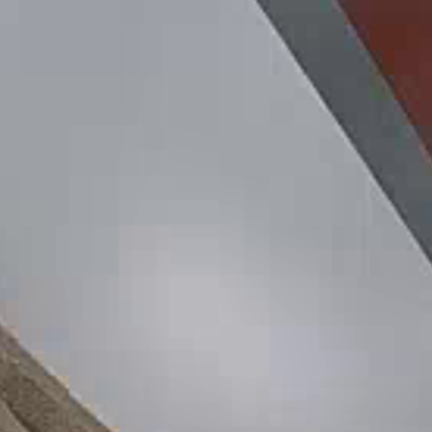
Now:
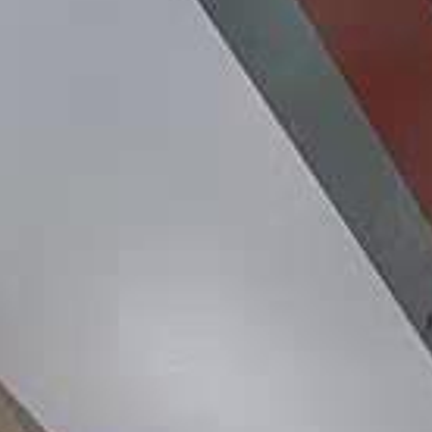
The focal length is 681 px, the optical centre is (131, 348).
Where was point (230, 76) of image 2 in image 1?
[247, 14]
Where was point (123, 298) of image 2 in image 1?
[150, 241]
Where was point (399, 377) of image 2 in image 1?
[422, 318]
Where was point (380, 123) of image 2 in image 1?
[389, 71]
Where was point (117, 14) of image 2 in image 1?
out of view
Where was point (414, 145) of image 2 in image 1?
[424, 93]
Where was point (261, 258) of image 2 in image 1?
[284, 199]
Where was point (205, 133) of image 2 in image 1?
[224, 72]
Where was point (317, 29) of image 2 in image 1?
out of view
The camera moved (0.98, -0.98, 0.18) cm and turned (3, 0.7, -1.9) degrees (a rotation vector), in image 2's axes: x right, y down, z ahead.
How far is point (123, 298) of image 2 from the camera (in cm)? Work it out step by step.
Match in image 1: (150, 241)
Lens distortion: small
Without the rotation = (150, 241) rotated by (-3, -0.7, 1.9) degrees = (144, 278)
Shift in x = 144 - 123 = 21 px
Pixels from centre = 144 - 131 = 13 px
Depth = (focal length * move right - pixels from centre * move ahead) / shift = (681 * 0.98 - 13 * 0.18) / 21 = (667.38 - 2.34) / 21 = 665.04 / 21 = 31.7 cm
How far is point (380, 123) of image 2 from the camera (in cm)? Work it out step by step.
Match in image 1: (389, 71)
Lens distortion: small
Without the rotation = (389, 71) rotated by (-3, -0.7, 1.9) degrees = (383, 121)
Shift in x = 383 - 380 = 3 px, too small to triangulate
Depth by eye ~ 212.7 cm
